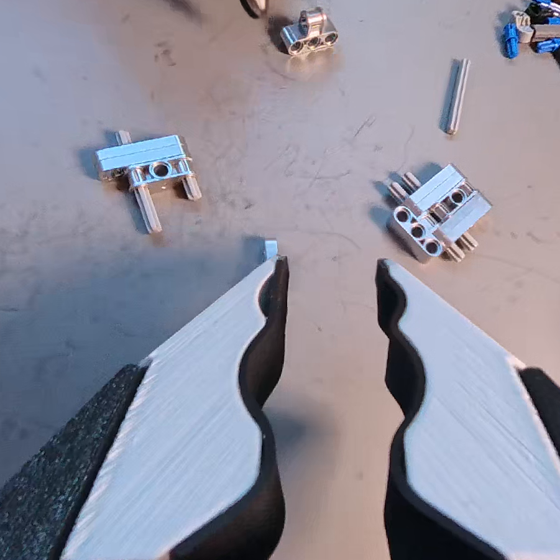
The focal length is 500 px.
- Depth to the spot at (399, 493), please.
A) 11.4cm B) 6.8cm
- B) 6.8cm
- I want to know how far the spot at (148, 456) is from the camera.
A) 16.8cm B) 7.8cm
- B) 7.8cm
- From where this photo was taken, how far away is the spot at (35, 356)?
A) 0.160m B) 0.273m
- A) 0.160m
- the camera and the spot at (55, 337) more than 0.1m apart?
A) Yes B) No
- A) Yes
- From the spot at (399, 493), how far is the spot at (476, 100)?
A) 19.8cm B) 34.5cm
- A) 19.8cm
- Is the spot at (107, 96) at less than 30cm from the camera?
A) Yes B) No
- A) Yes
